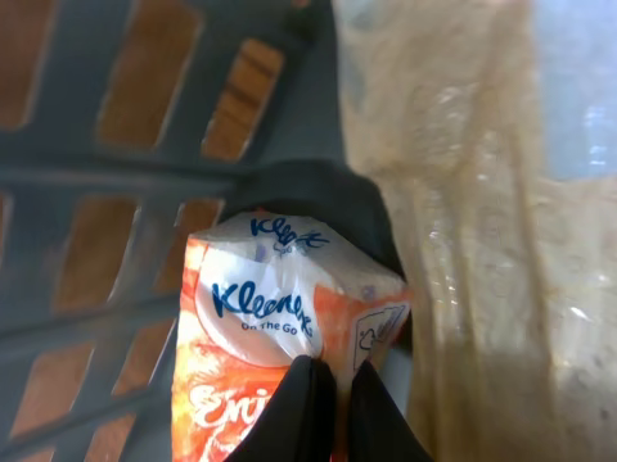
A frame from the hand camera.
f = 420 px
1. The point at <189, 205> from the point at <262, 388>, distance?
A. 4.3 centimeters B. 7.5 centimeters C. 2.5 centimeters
A
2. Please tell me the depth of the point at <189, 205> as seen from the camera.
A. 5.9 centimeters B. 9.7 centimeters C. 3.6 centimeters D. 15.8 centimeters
B
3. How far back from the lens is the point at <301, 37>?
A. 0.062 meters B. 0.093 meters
B
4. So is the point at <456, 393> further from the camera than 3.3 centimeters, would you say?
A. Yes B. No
A
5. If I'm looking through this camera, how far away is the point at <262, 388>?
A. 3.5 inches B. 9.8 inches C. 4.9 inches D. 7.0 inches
A
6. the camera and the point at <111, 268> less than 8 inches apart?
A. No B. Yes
B
